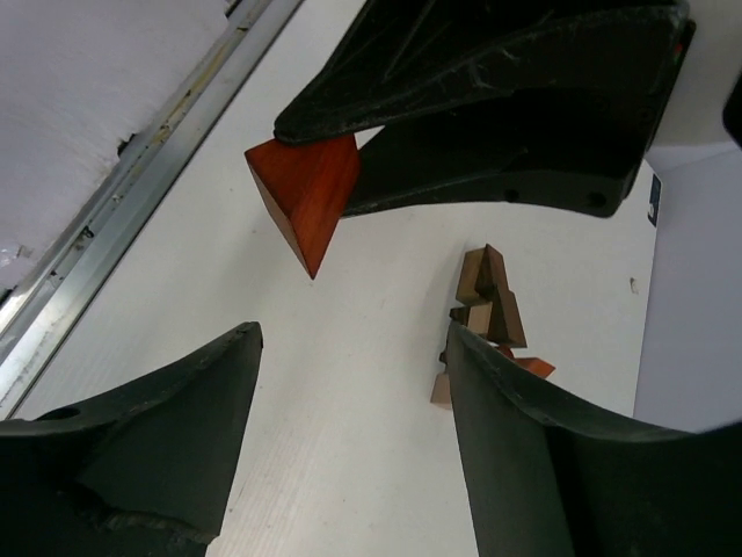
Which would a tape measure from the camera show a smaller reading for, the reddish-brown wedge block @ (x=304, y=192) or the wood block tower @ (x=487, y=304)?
The reddish-brown wedge block

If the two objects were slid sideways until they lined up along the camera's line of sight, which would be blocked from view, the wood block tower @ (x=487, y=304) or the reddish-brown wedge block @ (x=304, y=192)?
The wood block tower

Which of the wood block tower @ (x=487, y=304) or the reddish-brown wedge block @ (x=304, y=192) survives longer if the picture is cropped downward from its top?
The wood block tower

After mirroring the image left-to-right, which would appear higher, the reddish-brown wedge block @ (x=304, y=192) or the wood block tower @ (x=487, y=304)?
The reddish-brown wedge block

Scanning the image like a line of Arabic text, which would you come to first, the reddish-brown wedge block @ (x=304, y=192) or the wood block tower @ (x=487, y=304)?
The wood block tower

